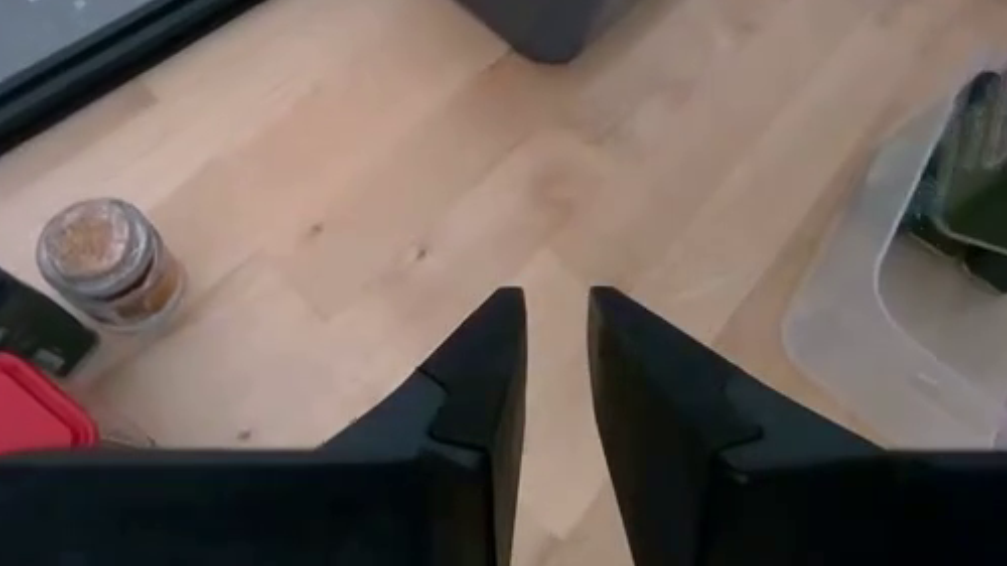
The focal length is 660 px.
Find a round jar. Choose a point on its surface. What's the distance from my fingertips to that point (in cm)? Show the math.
Where the fingertips would meet: at (551, 326), depth ~ 11.0 cm
Round jar: at (107, 264), depth ~ 23.3 cm
Forward = object depth - fingertip depth = 23.3 - 11.0 = 12.3 cm
Right of the fingertips ~ -14.8 cm
Down from the fingertips ~ 0.0 cm
Total distance = sqrt(forward**2 + right**2 + down**2) = sqrt(12.3**2 + (-14.8)**2 + 0.0**2) = 19.2 cm
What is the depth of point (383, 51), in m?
0.363
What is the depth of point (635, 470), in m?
0.080
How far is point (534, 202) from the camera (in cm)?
34.1
